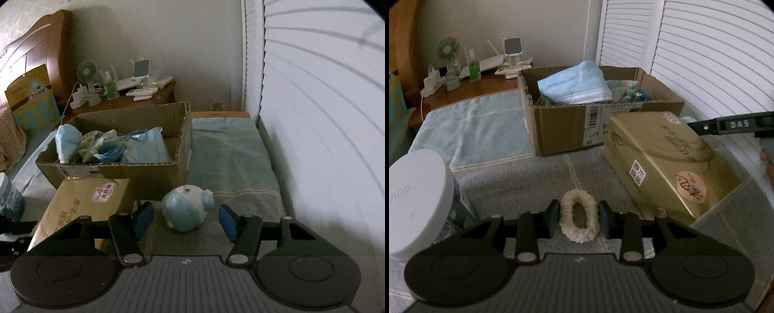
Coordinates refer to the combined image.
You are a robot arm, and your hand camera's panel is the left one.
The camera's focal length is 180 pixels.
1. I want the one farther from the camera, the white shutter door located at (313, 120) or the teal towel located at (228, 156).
the teal towel
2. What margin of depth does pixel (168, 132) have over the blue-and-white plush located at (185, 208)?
5.3 inches
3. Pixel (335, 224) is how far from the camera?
4.1 inches
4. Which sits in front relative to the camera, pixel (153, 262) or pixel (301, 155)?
pixel (153, 262)
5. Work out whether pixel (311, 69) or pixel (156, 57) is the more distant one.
pixel (156, 57)
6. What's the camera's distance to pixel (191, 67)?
30.3 inches
